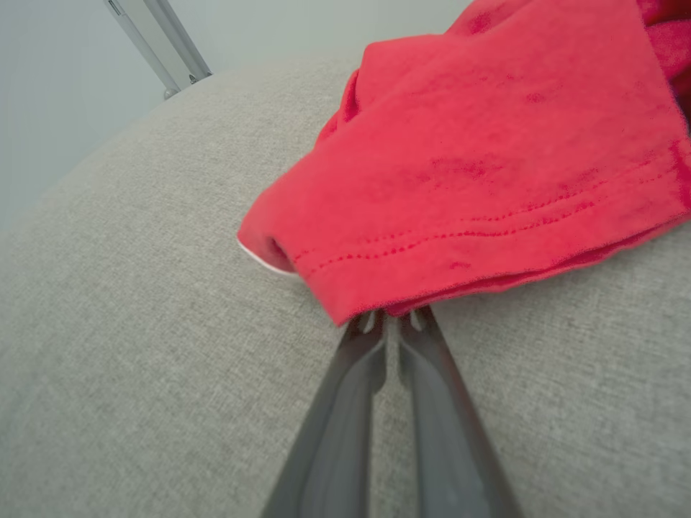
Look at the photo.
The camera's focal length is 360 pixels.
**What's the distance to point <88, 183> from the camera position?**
~34.0 cm

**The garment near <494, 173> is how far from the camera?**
~10.2 cm

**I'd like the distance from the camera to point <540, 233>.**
~9.7 cm

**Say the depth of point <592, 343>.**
~9.2 cm

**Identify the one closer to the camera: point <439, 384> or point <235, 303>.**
point <439, 384>

